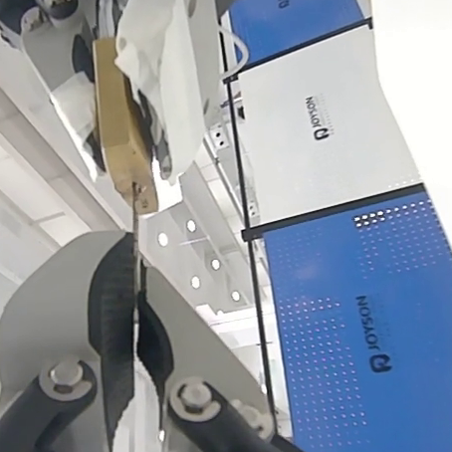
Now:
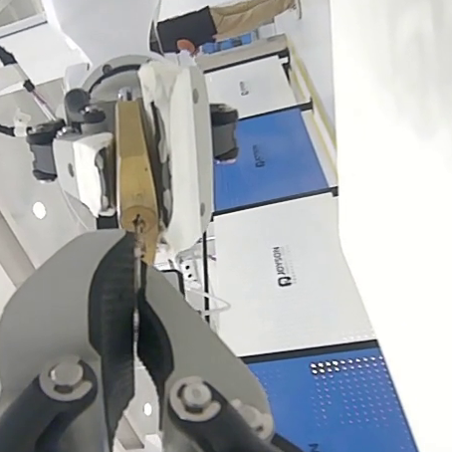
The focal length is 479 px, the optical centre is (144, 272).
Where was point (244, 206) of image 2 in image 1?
[270, 56]
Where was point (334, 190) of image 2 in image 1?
[369, 22]
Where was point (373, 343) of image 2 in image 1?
[420, 188]
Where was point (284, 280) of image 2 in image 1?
[320, 132]
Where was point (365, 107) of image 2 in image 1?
out of view
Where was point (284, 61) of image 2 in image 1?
out of view
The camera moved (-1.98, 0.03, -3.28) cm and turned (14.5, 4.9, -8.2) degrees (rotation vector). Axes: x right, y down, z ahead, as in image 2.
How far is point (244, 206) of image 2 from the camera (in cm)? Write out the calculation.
In image 1: (270, 56)
Lens distortion: small
With the camera's turn undone = (270, 56) rotated by (-14.5, -4.9, 8.2) degrees = (238, 207)
Disparity in x = 238 - 244 = -6 px, too small to triangulate
Depth by eye ≈ 362.9 cm
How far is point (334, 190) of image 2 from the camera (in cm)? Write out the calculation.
In image 1: (369, 22)
Lens distortion: too large to triangulate
Depth by eye ≈ 346.0 cm
